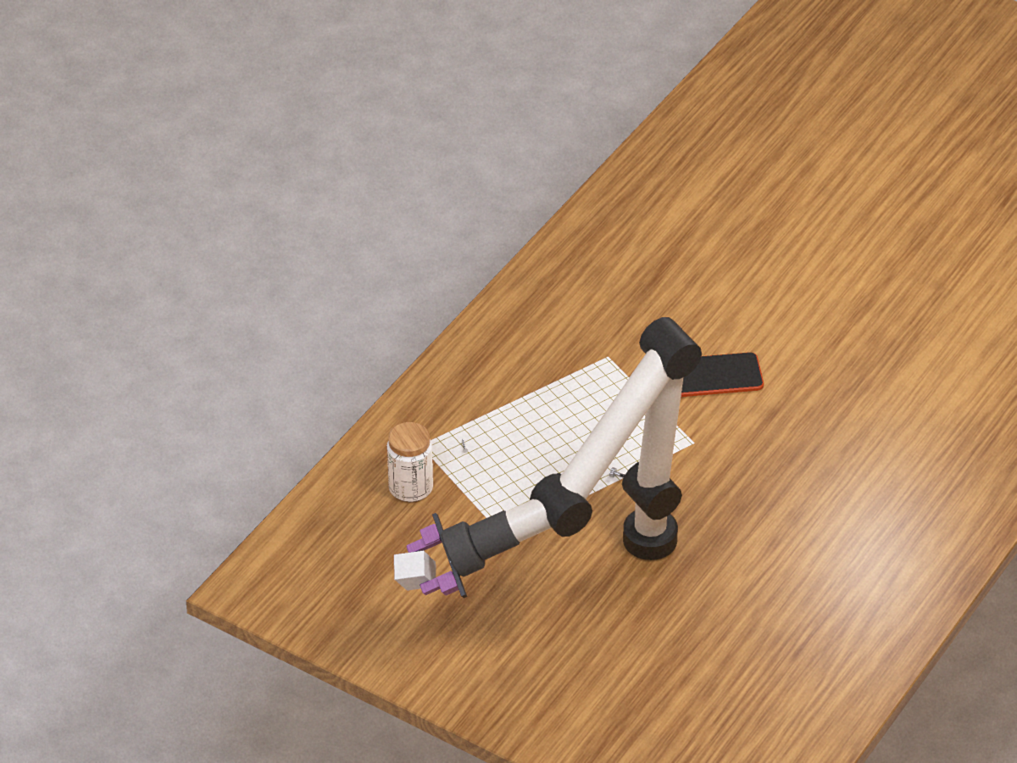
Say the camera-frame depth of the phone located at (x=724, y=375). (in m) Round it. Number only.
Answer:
5.0
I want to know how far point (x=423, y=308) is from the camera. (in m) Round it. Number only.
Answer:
6.0
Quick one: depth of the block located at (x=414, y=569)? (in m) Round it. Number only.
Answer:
4.5
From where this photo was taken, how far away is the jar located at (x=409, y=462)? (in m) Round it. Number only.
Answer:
4.8
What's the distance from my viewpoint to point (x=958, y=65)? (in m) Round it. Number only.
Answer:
5.6
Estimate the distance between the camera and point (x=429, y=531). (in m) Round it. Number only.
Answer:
4.6
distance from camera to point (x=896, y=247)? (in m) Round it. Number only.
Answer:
5.2
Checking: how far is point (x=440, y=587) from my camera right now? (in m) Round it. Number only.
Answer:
4.5
